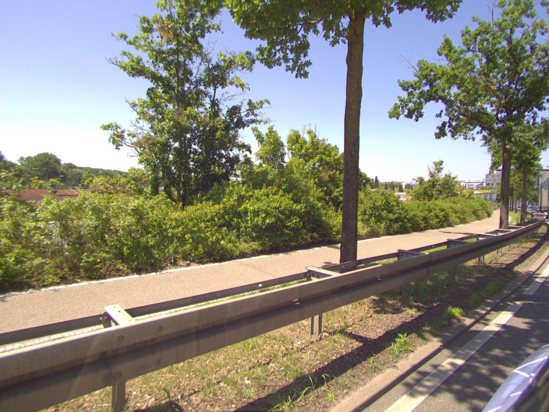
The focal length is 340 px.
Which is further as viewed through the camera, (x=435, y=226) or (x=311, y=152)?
(x=435, y=226)

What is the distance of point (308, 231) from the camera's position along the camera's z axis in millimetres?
9403

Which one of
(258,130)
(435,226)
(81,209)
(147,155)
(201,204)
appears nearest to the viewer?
(81,209)

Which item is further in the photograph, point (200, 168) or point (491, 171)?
point (491, 171)

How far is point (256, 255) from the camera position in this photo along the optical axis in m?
7.66

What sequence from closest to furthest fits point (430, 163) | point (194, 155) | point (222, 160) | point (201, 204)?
point (201, 204), point (194, 155), point (222, 160), point (430, 163)

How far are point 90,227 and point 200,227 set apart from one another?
235 centimetres

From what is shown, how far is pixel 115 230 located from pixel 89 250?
52 centimetres

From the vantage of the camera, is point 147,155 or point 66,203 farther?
point 147,155

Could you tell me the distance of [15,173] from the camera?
5.30 metres

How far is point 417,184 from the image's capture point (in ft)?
109

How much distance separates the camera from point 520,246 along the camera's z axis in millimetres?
10634

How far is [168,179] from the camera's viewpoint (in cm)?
908

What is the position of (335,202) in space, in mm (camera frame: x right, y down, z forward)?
(2392, -145, 13757)

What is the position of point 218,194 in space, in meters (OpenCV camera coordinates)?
(-1.47, -0.28, 8.88)

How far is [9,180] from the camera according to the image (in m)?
5.20

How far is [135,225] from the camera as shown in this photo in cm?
574

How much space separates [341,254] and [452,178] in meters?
28.2

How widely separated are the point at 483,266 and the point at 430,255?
1096 mm

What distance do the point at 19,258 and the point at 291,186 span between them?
6.74 metres

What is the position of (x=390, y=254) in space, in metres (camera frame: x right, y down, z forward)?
(2.81, 1.14, 8.55)

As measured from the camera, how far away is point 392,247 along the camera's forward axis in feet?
31.7

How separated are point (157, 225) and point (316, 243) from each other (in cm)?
440
